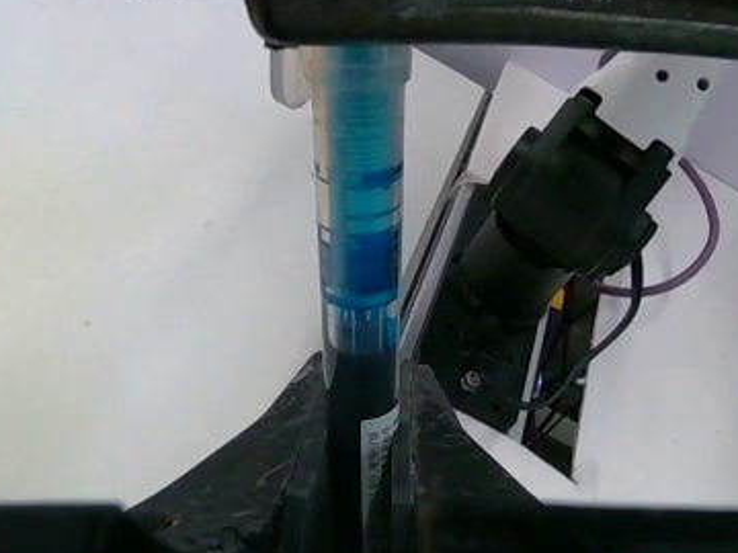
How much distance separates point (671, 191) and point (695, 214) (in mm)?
29

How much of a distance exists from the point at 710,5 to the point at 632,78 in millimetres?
339

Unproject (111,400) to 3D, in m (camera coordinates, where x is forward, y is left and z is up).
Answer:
(0.385, 0.121, -0.059)

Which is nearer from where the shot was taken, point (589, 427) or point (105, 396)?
point (105, 396)

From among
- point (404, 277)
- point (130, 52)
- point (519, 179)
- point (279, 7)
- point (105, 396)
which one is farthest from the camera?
point (130, 52)

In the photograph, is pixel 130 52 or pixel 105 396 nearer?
pixel 105 396

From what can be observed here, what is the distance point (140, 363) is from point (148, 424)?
3.4 centimetres

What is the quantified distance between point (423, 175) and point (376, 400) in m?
0.494

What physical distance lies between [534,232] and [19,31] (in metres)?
0.350

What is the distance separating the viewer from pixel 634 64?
40.9 centimetres

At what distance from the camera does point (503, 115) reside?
667mm

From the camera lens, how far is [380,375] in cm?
10.2

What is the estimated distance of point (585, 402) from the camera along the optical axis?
1.660 ft

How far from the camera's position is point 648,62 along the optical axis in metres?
0.405

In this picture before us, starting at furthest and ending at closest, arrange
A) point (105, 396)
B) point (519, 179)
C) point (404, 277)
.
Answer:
point (404, 277) → point (519, 179) → point (105, 396)

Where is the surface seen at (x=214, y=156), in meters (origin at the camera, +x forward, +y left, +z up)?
(0.516, 0.097, 0.076)

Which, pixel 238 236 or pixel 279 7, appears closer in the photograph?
pixel 279 7

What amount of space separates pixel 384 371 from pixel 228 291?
359 mm

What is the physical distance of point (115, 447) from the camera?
371 millimetres

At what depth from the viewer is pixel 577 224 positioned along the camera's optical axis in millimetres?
414

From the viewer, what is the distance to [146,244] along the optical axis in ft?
1.483

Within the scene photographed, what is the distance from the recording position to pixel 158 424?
1.265 feet

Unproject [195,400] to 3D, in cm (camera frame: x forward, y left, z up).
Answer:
(40.1, 8.5, -6.1)
